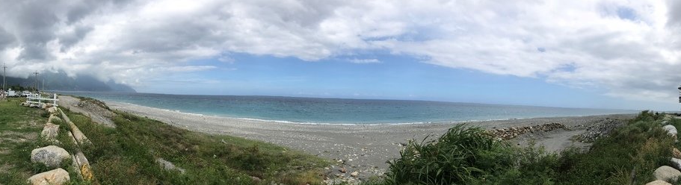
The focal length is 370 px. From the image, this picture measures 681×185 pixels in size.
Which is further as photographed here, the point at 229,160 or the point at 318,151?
the point at 318,151

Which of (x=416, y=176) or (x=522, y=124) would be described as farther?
(x=522, y=124)

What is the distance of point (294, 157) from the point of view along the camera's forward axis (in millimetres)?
23700

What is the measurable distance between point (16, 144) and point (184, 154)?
304 inches

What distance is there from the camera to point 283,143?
30599mm

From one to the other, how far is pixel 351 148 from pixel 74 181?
2133cm

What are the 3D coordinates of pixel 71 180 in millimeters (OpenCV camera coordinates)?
(-7044, 2324, 10102)

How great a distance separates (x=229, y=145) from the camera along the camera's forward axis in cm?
2436

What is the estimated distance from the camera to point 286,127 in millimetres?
45635

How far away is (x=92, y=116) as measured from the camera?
1052 inches

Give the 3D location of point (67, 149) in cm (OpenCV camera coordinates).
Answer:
(-860, 181, 1216)

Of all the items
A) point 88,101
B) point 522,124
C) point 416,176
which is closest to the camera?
point 416,176

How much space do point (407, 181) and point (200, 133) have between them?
23501 mm

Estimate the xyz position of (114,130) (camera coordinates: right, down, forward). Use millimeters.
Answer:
(-11692, 1960, 19902)

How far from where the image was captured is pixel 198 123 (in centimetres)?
4553

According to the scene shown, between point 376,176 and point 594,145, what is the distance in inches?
543

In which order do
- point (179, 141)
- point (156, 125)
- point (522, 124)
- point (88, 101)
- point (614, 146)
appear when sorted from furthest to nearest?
point (522, 124), point (88, 101), point (156, 125), point (179, 141), point (614, 146)

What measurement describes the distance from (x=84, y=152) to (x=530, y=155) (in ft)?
52.5

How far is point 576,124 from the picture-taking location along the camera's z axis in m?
60.2

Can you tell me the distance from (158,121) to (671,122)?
39577 mm

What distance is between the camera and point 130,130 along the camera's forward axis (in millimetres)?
22586

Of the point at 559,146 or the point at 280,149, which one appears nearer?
the point at 280,149

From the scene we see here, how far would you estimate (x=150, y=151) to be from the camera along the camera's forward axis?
17.3 metres
